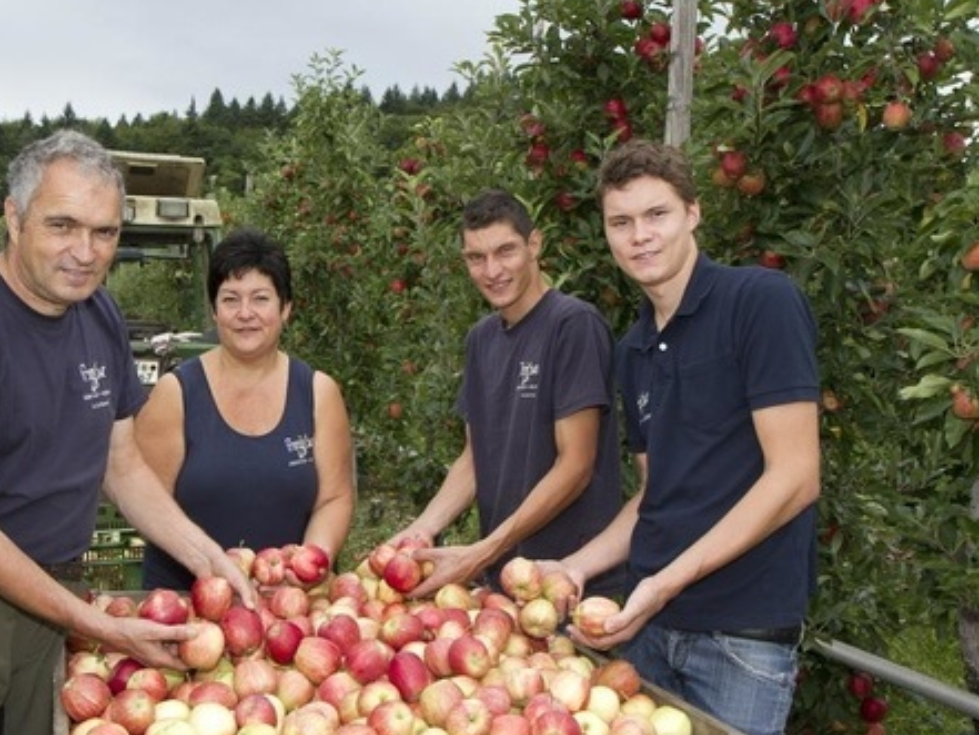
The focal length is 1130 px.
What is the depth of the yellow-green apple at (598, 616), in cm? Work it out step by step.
Endpoints: (605, 596), (581, 633)
Actual size ≈ 9.7 cm
Size in pixels = √((605 − 581)² + (633 − 596)²) = 44 px
Depth = focal length × actual size / size in pixels = 1130 × 9.7 / 44 = 249.1 cm
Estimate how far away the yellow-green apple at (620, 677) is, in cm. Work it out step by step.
Endpoints: (597, 669), (640, 689)
Actual size ≈ 10.3 cm
Size in pixels = √((640 − 597)² + (689 − 669)²) = 47 px
Depth = focal length × actual size / size in pixels = 1130 × 10.3 / 47 = 247.6 cm
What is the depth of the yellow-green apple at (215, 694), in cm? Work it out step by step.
Endpoints: (188, 695), (237, 698)
Actual size ≈ 10.3 cm
Size in pixels = √((237 − 188)² + (698 − 695)²) = 49 px
Depth = focal length × actual size / size in pixels = 1130 × 10.3 / 49 = 237.5 cm
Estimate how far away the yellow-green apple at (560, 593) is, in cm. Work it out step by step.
Endpoints: (542, 570), (576, 605)
Actual size ≈ 12.1 cm
Size in pixels = √((576 − 542)² + (605 − 570)²) = 49 px
Depth = focal length × actual size / size in pixels = 1130 × 12.1 / 49 = 279.0 cm
